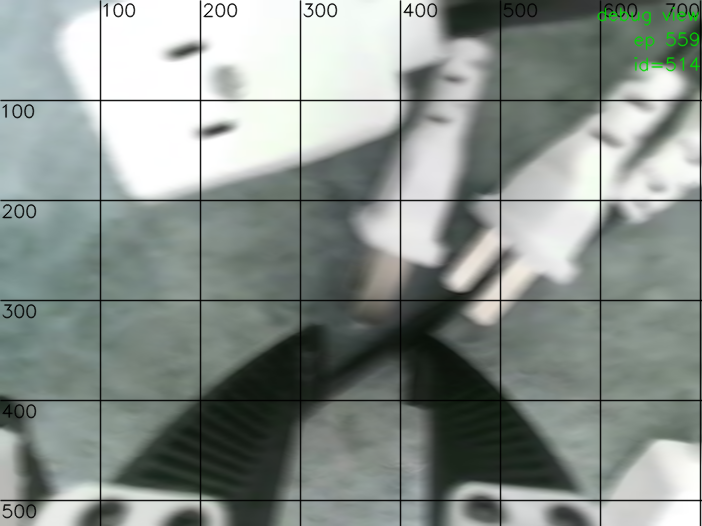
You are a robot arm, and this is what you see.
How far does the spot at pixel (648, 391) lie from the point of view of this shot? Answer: Around 12.9cm
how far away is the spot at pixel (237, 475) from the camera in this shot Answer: Around 8.3cm
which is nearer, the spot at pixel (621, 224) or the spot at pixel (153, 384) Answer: The spot at pixel (621, 224)
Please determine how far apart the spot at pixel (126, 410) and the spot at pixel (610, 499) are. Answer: Around 14.1cm
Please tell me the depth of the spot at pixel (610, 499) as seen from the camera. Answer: Around 14.5cm
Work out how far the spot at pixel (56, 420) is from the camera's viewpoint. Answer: Around 14.2cm
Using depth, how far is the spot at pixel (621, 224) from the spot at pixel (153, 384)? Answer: Around 12.5cm
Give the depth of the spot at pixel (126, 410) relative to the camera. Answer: Around 14.0cm
